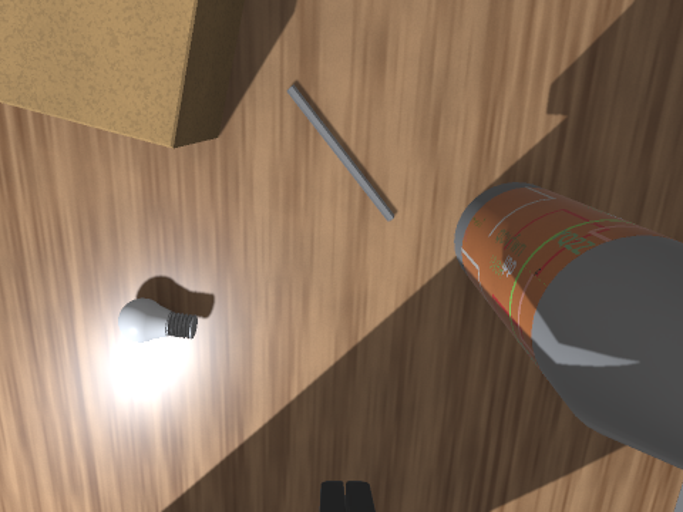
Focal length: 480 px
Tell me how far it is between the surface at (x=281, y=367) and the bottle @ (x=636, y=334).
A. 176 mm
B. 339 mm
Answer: A.
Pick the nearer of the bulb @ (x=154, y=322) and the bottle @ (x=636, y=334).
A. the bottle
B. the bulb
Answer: A.
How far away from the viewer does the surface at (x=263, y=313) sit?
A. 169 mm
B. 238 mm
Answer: B.
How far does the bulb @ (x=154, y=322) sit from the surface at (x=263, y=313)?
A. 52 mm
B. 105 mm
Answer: A.
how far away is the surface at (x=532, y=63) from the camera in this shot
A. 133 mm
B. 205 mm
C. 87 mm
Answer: B.
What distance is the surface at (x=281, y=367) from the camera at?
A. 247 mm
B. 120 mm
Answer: A.
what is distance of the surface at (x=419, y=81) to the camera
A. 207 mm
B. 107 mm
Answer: A.
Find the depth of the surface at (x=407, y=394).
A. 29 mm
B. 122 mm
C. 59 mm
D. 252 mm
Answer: D.
